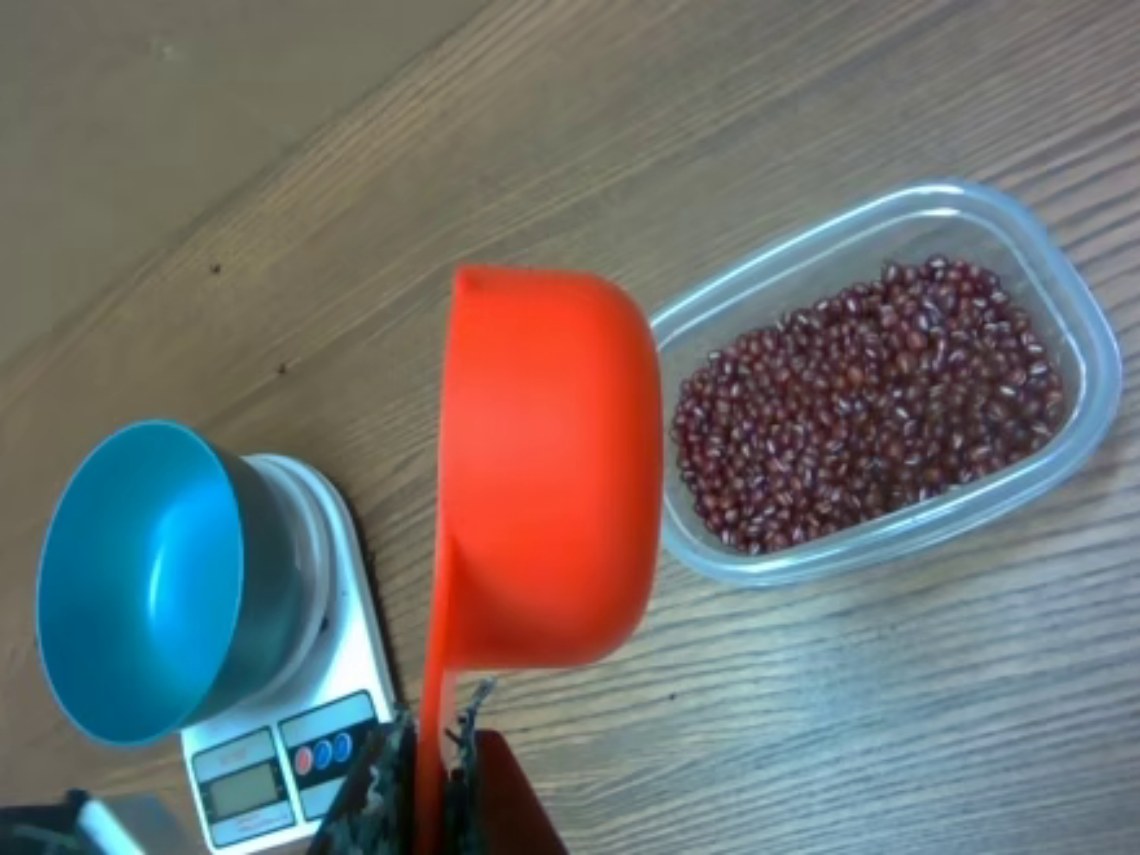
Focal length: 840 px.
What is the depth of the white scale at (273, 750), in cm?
46.9
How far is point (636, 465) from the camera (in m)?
0.09
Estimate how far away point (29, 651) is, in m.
0.64
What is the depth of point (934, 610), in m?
0.33
